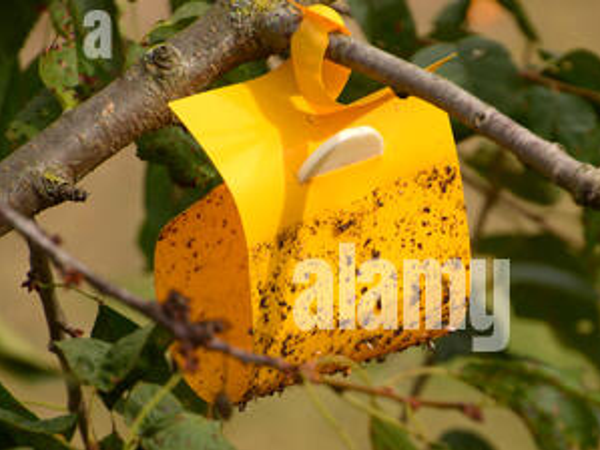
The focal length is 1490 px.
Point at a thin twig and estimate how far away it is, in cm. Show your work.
Position in the image: (57, 334)
Opposite edges: (31, 242), (87, 446)
Size in pixels = sqrt((87 - 31)**2 + (446 - 242)**2) = 212 px
Physical size ~ 8.9 cm
Depth = focal length * physical size / size in pixels = 1490 * 8.9 / 212 = 62.6 cm
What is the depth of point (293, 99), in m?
0.586
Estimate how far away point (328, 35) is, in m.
0.574
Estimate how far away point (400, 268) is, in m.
0.604
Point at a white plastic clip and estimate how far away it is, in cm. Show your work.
Position in the image: (342, 151)
Opposite edges: (297, 173), (380, 135)
Size in pixels = sqrt((380 - 297)**2 + (173 - 135)**2) = 91 px
Physical size ~ 3.5 cm
Depth = focal length * physical size / size in pixels = 1490 * 3.5 / 91 = 57.3 cm
